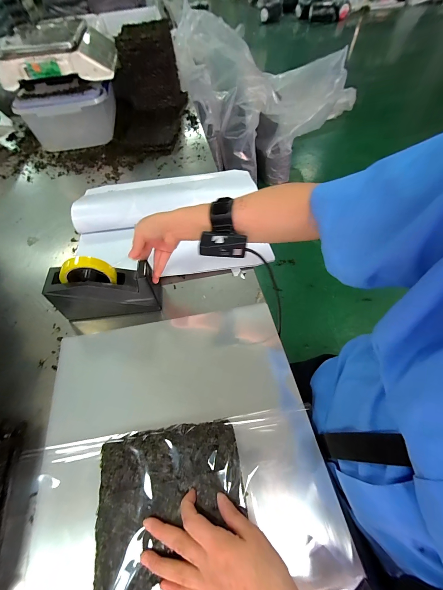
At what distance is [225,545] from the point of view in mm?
244

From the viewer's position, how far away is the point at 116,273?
482 mm

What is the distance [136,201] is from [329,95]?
1423 mm

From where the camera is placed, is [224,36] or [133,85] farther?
[224,36]

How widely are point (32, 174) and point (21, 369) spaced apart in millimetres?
708

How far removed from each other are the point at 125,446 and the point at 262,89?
159.3 cm

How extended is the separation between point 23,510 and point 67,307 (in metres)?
0.326

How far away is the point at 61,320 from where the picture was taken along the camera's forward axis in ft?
1.672

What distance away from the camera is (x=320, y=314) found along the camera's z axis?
1.223 m

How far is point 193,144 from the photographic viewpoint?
2.968ft

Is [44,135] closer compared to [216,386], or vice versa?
[216,386]

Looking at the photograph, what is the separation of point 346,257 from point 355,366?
0.653ft

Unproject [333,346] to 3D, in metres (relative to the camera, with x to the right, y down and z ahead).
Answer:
(0.484, 0.231, 1.111)

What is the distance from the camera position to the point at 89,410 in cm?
41.1

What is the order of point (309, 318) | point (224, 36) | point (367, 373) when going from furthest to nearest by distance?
point (224, 36) > point (309, 318) > point (367, 373)

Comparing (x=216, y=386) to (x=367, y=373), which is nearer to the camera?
(x=367, y=373)

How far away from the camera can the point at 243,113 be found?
4.301 ft

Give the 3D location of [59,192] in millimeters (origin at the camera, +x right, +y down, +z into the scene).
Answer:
(-513, -322, 775)

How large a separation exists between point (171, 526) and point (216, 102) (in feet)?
5.207

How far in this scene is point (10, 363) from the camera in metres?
0.463

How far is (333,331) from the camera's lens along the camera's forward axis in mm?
1169

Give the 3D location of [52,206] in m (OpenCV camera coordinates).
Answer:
(-0.512, -0.264, 0.738)

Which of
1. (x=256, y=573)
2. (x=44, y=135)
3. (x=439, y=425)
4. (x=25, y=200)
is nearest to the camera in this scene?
(x=439, y=425)
